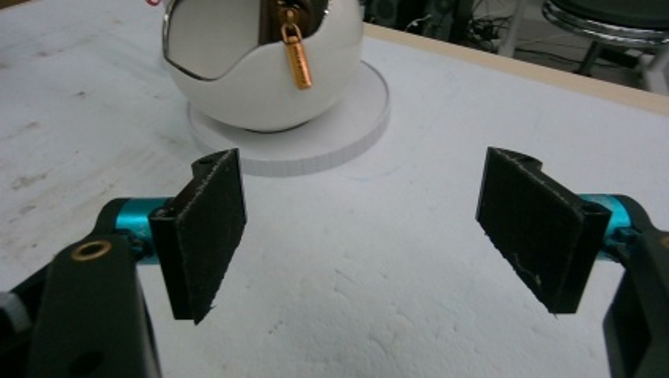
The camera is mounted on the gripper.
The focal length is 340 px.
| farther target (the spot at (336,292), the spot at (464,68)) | The spot at (464,68) |
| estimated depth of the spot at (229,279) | 18.5 centimetres |
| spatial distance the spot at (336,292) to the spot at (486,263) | 8.4 centimetres |
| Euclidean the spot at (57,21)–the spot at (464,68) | 51.0 centimetres |
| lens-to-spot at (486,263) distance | 18.7 centimetres |
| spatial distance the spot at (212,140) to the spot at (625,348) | 24.1 centimetres |
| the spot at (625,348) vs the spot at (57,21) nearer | The spot at (625,348) |
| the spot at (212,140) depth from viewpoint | 24.7 centimetres |
